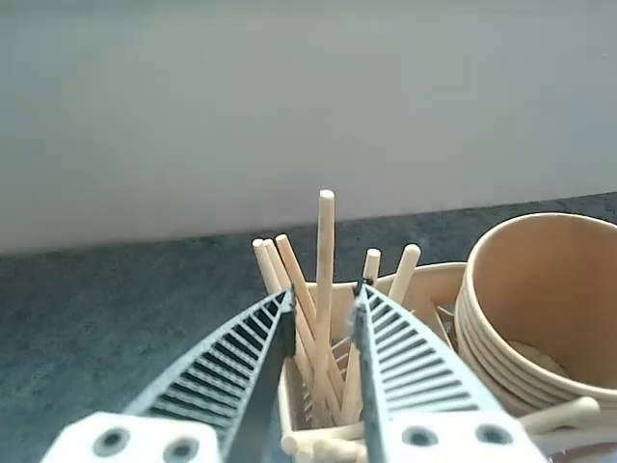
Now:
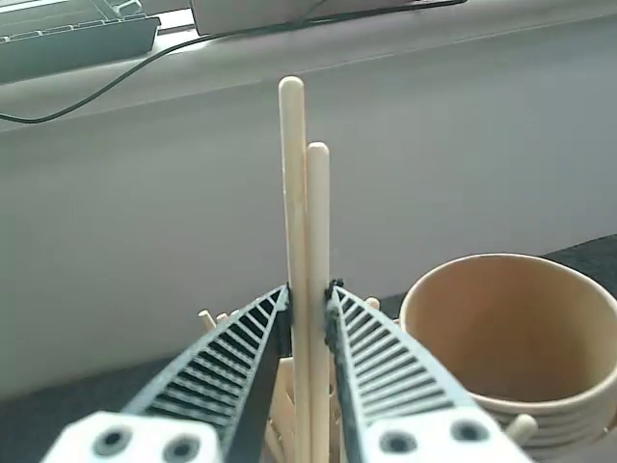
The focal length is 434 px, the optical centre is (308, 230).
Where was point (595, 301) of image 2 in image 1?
out of view
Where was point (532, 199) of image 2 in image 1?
[580, 135]
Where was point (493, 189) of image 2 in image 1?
[544, 119]
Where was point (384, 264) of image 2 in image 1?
[410, 183]
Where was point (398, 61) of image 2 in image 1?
out of view
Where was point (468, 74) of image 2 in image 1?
out of view
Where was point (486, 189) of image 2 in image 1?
[537, 118]
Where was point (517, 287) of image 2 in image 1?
[589, 253]
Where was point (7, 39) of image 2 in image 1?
out of view
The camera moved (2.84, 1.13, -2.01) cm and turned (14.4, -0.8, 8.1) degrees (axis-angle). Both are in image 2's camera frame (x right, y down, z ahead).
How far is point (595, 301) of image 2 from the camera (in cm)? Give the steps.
Same point in image 1: out of view, so can't triangulate
Estimated depth: about 16.2 cm
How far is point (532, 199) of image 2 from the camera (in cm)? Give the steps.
Same point in image 1: (580, 135)
Lens distortion: small
Corrected for the turn = (580, 135) rotated by (-14.4, 0.8, -8.1) degrees = (571, 208)
Parallax in x = 571 - 532 = 39 px
Pixels from centre = 571 - 308 = 263 px
Depth = (focal length * move right - pixels from centre * move ahead) / parallax = (434 * 2.84 - 263 * (-2.01)) / 39 = (1232.56 - (-528.63)) / 39 = 1761.19 / 39 = 45.2 cm
